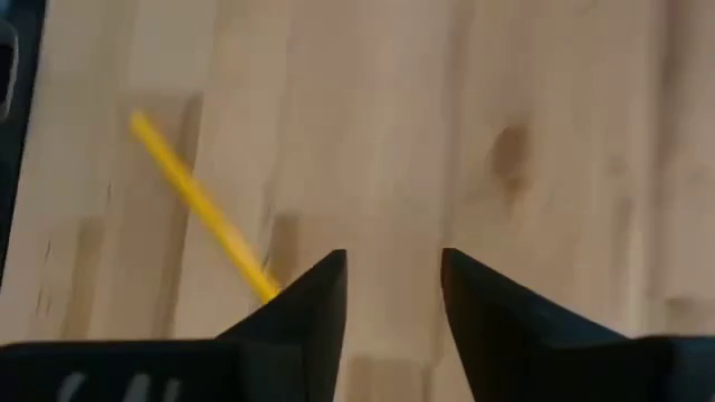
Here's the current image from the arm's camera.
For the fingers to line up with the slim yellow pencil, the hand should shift 3.0 in to the left.
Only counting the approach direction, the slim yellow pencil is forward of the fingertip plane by 2.6 in.
